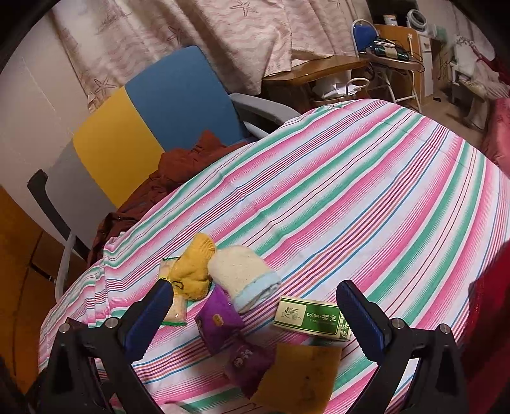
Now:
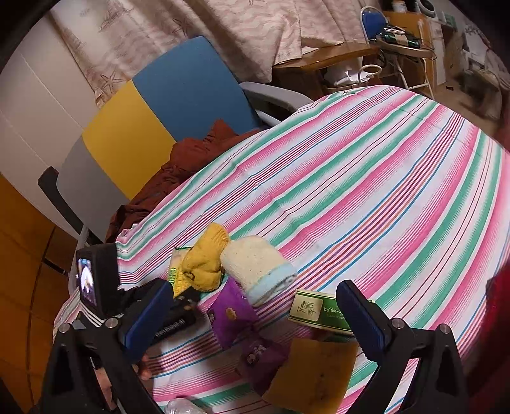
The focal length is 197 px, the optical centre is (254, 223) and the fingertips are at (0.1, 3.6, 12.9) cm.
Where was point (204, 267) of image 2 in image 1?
[192, 276]
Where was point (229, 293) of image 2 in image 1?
[216, 300]
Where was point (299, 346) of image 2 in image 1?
[284, 350]
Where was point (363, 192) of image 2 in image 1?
[345, 204]
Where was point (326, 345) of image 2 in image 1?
[309, 349]
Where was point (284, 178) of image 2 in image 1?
[270, 190]
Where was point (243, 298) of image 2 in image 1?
[229, 305]
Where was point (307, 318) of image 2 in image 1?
[291, 323]
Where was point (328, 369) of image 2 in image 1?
[313, 372]
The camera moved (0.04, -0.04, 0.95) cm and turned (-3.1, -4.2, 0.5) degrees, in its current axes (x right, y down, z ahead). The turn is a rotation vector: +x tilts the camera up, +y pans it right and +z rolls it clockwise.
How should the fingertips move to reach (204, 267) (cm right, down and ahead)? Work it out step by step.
In image 1: (192, 276)
Lens distortion: small
Without the rotation = (192, 276) rotated by (3.1, 4.2, -0.5) degrees = (209, 264)
Parallax in x = 209 - 204 = 5 px, too small to triangulate
Depth ≈ 20.9 cm
Right of the camera ≈ -5.5 cm
Down from the camera ≈ 4.9 cm
Offset = (right, down, depth) - fingertips = (-5.5, 4.9, 20.9) - (0.1, 3.6, 12.9) = (-5.6, 1.3, 8.0) cm
Between the fingers? no
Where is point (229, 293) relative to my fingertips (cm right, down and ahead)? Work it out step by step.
In image 1: (216, 300)
Lens distortion: small
Without the rotation = (216, 300) rotated by (3.1, 4.2, -0.5) degrees = (232, 287)
Parallax in y = 287 - 293 = -6 px, too small to triangulate
Depth ≈ 19.0 cm
Right of the camera ≈ -2.5 cm
Down from the camera ≈ 7.1 cm
Offset = (right, down, depth) - fingertips = (-2.5, 7.1, 19.0) - (0.1, 3.6, 12.9) = (-2.6, 3.5, 6.1) cm
Between the fingers? no
